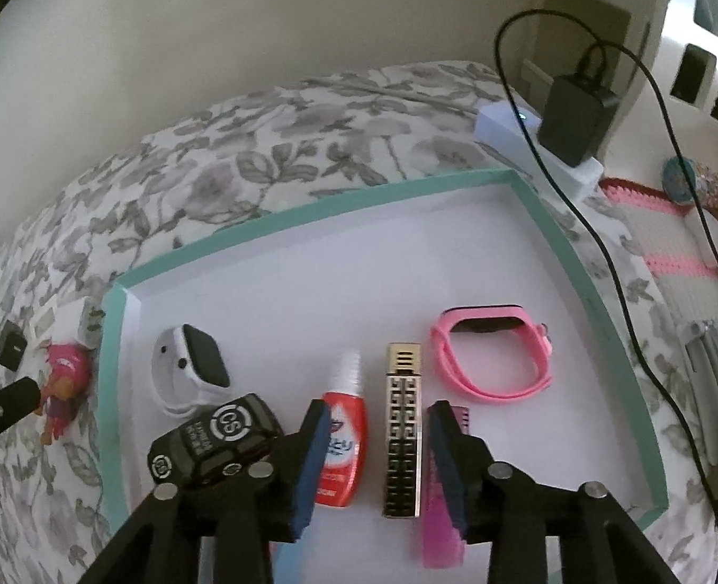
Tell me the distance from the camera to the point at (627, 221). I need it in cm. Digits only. 21.0
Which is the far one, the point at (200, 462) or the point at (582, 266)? point at (582, 266)
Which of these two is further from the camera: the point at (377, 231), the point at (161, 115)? point at (161, 115)
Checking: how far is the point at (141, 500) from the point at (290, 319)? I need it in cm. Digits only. 15.3
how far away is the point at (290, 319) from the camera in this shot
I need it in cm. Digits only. 18.5
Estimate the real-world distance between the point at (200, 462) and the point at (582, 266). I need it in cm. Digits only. 21.6
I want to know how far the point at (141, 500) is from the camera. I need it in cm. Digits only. 13.6
